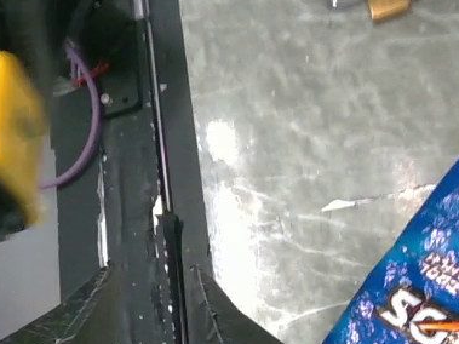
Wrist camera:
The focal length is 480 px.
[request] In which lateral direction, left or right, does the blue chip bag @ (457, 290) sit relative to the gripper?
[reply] Right.
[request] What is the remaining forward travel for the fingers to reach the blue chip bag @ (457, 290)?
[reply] Roughly 89 mm.
